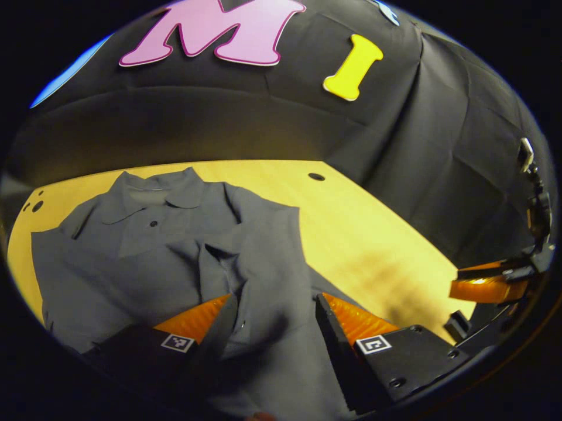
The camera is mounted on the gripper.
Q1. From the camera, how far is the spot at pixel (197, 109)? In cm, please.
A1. approximately 34.7 cm

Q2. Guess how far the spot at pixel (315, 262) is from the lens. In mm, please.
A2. approximately 288 mm

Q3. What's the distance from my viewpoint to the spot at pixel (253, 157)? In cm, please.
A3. approximately 55.0 cm

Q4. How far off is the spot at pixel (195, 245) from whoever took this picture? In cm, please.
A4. approximately 22.3 cm

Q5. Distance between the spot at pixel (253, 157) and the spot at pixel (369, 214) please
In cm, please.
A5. approximately 38.3 cm

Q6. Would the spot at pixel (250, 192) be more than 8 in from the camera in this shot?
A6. yes

